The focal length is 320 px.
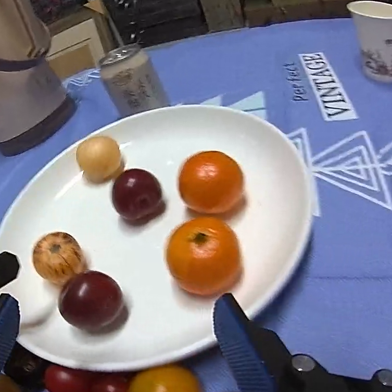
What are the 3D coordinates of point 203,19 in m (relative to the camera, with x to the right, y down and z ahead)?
(0.070, -0.740, 1.207)

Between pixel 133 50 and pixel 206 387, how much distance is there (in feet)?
1.110

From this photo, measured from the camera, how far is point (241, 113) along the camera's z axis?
0.276 meters

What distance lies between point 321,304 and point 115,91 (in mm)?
303

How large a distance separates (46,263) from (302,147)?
0.234 m

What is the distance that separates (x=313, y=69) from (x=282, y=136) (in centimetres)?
19.9

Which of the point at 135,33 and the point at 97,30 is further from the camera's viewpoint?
the point at 135,33

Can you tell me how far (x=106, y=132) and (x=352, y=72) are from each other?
310 mm

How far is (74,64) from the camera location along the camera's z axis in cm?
126.9

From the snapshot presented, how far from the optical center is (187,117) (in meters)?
0.309

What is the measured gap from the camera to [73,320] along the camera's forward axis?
17.0cm

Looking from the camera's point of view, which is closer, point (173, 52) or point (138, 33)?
point (173, 52)

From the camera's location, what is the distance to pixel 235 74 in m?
0.411

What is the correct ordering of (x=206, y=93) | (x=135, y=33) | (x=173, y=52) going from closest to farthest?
(x=206, y=93) → (x=173, y=52) → (x=135, y=33)

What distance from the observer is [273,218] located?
217 mm

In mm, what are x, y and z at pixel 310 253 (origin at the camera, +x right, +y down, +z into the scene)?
(78, 36, 202)

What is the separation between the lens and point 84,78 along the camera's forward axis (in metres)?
0.577

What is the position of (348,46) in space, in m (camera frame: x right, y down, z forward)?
(0.239, -0.217, 0.398)

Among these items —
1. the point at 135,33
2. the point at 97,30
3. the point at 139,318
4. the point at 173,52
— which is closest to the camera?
the point at 139,318

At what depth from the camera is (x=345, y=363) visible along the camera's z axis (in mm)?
145

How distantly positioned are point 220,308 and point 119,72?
0.980 ft

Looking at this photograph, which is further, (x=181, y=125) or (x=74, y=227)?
(x=181, y=125)

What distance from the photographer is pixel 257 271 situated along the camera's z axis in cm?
19.0
